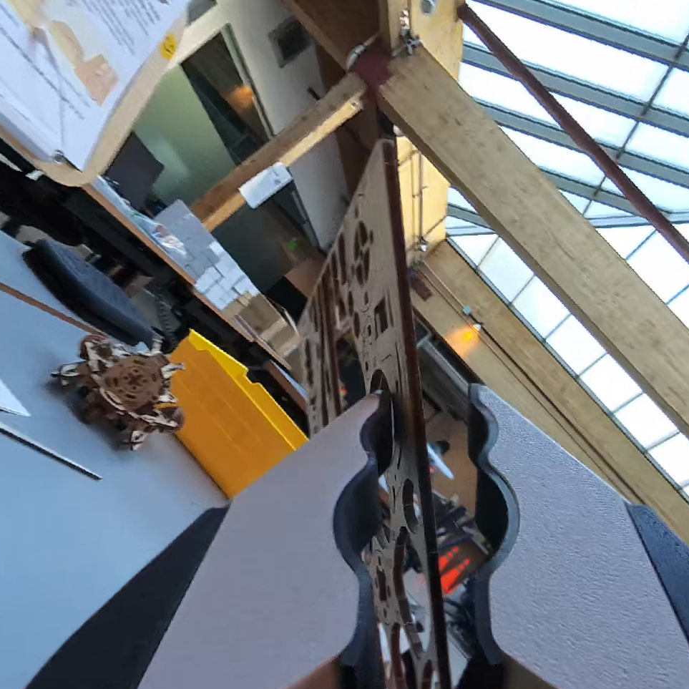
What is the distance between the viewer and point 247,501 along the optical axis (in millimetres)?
97

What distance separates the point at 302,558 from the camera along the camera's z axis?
0.083 meters

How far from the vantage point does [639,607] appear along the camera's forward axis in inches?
2.59

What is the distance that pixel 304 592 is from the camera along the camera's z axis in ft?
0.250

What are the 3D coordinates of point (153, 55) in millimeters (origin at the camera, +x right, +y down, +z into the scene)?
(-174, -266, 675)

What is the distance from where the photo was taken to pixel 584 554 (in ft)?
0.248

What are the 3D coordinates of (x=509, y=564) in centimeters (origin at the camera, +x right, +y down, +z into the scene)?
(2.4, 3.3, 7.6)

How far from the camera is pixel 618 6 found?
5.110m

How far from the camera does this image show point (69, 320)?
2.567 ft

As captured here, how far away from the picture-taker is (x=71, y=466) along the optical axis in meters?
0.463

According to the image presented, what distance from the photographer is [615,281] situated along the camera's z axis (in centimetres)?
464.1
